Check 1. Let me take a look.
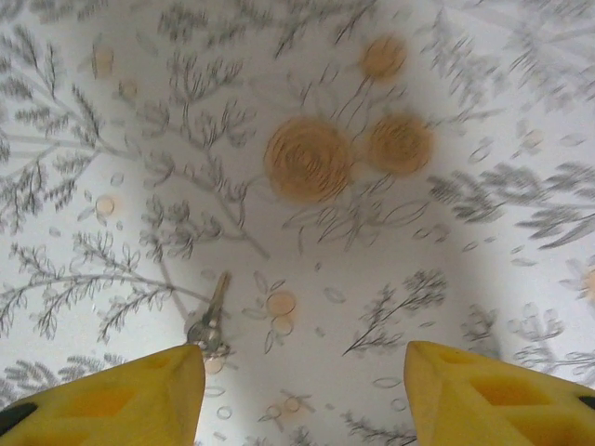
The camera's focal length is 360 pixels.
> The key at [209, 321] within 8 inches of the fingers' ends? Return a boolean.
true
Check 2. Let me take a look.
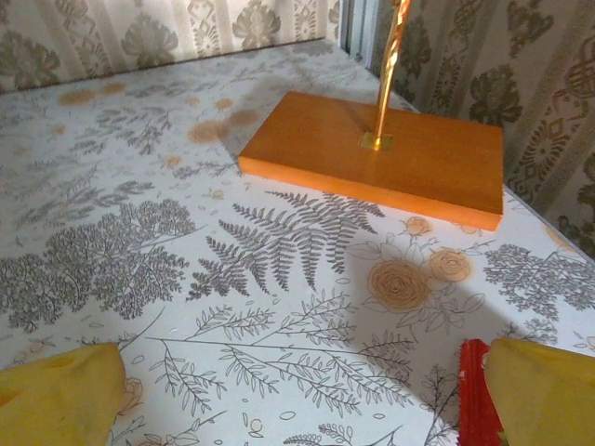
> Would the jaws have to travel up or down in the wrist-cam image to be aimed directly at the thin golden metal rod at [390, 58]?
up
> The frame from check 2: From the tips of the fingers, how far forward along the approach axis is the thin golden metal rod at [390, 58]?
around 8.9 inches
